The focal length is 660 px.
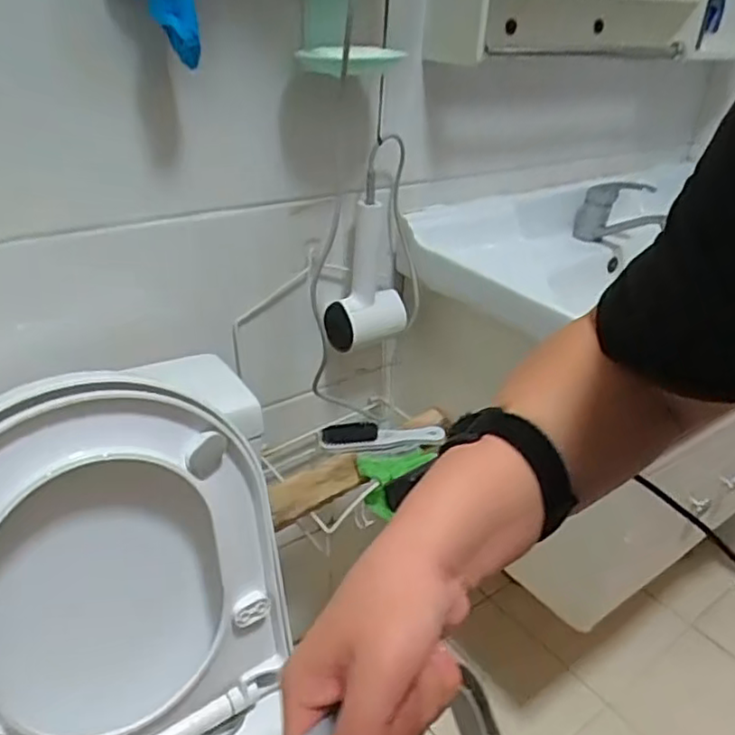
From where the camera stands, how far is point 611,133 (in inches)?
47.64

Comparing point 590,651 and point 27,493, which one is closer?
point 27,493

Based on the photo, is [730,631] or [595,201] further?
[730,631]

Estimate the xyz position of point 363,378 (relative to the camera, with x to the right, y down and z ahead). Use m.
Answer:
(-0.007, 0.019, 1.084)

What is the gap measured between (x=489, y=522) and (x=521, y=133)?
906 millimetres

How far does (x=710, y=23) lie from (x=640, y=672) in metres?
1.181

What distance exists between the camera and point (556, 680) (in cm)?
125.6

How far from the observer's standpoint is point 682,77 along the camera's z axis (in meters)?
1.206

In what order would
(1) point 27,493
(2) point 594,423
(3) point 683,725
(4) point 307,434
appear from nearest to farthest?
1. (2) point 594,423
2. (1) point 27,493
3. (4) point 307,434
4. (3) point 683,725

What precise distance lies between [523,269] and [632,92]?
0.396m

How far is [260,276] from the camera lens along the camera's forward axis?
2.859 feet

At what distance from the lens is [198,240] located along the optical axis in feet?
2.544

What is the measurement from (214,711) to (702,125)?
132.1cm

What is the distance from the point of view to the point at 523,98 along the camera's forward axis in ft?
3.409

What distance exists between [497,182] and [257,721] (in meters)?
0.849

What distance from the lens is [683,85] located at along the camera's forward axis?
1220mm

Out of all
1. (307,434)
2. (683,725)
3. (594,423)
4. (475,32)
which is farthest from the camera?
(683,725)

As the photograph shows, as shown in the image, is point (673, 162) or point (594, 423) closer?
point (594, 423)

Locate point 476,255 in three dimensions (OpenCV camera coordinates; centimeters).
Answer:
(17.4, -17.9, 105.0)

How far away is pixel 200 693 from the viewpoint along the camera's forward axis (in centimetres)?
69.2

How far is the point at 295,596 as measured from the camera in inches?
48.04

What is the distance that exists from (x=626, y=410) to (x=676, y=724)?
110.1cm

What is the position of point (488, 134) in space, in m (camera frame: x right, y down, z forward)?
(0.191, -0.365, 1.029)
